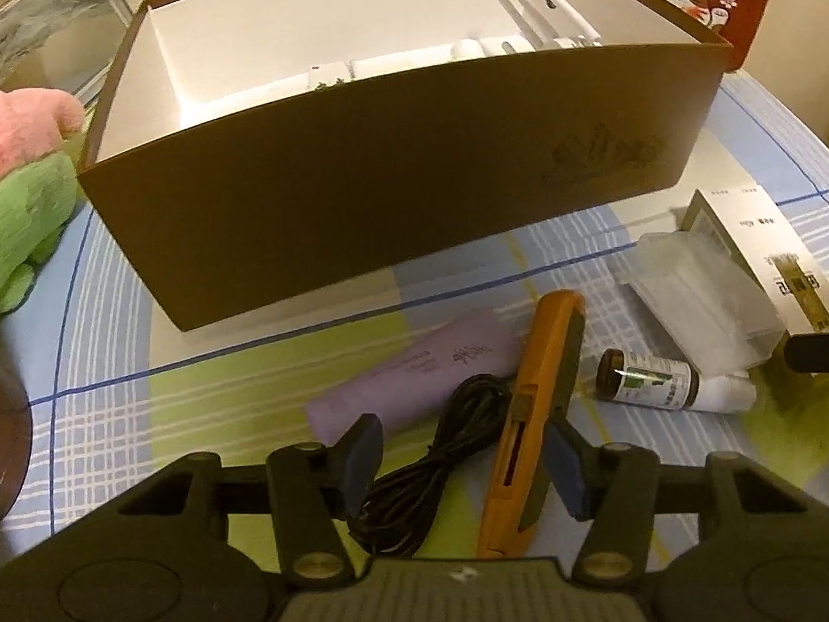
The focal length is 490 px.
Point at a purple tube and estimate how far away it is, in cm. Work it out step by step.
Pixel: (409, 387)
Edges: (399, 354), (429, 414)
Apparent span = √((429 − 399)² + (414 − 354)²) = 67 px
Physical span ≈ 3.0 cm
Depth = focal length × physical span ÷ apparent span = 490 × 3.0 ÷ 67 = 21.9 cm
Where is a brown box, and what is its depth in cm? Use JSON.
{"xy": [247, 185], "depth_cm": 18.4}
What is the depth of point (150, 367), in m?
0.23
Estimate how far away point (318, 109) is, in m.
0.17
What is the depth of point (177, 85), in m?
0.33
